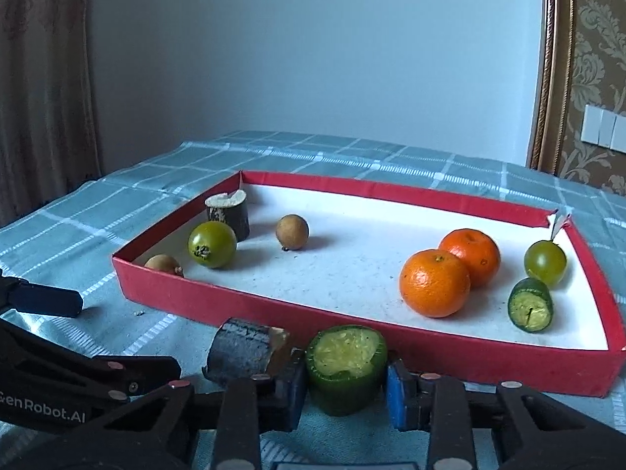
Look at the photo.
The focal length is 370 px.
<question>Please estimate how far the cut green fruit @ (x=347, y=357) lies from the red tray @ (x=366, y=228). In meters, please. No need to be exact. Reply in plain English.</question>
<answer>The straight-line distance between the cut green fruit @ (x=347, y=357) and the red tray @ (x=366, y=228) is 0.21 m.</answer>
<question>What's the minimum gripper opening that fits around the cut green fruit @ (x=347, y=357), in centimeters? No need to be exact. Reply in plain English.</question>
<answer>In reality, the cut green fruit @ (x=347, y=357) is 3 cm wide.</answer>
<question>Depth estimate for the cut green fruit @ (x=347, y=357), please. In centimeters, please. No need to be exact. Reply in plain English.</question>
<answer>The range from the camera to the cut green fruit @ (x=347, y=357) is 13 cm.</answer>
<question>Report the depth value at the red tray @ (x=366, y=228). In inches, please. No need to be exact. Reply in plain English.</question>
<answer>The camera is separated from the red tray @ (x=366, y=228) by 13 in.</answer>
